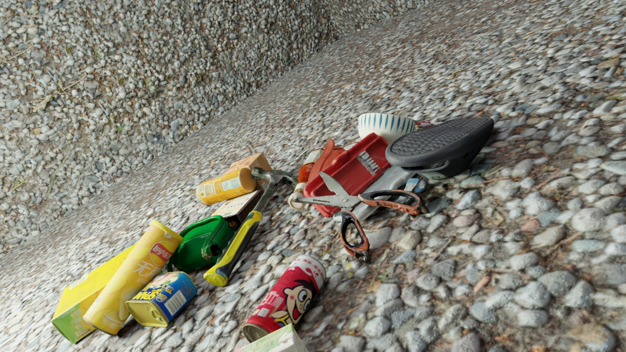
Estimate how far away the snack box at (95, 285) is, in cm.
96.0
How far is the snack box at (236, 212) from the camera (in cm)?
100.9
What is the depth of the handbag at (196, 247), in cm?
90.7
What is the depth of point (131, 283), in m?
0.813
